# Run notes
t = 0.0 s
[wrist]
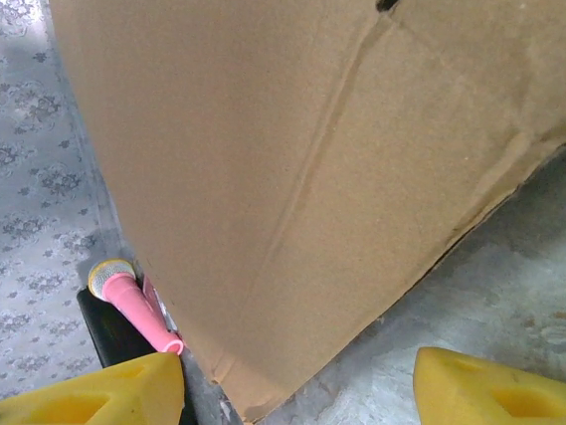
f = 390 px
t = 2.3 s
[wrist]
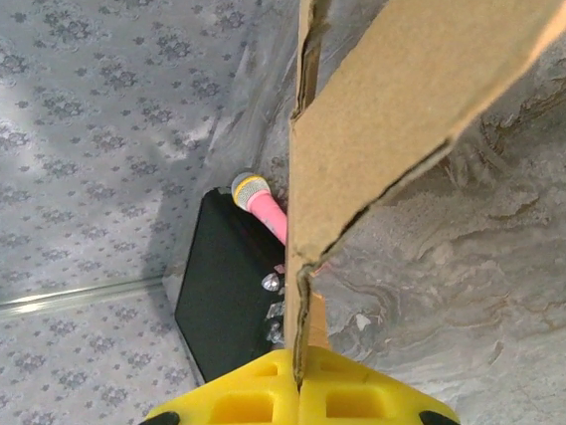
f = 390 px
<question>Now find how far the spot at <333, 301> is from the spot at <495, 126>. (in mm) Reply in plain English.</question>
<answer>They're about 265 millimeters apart.</answer>
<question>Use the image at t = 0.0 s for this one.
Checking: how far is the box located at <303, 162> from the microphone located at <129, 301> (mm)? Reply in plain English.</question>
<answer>Somewhere around 366 millimeters.</answer>
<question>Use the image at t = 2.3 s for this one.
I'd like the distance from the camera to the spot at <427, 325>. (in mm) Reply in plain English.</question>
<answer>That's 364 millimeters.</answer>
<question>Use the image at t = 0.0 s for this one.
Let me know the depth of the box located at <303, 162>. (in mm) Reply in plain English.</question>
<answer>About 113 millimeters.</answer>
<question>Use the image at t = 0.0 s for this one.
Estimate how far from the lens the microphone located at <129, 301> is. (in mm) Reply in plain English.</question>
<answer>Looks like 418 millimeters.</answer>
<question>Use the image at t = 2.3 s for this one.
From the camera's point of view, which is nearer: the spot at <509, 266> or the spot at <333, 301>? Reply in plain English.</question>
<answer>I'd say the spot at <509, 266>.</answer>
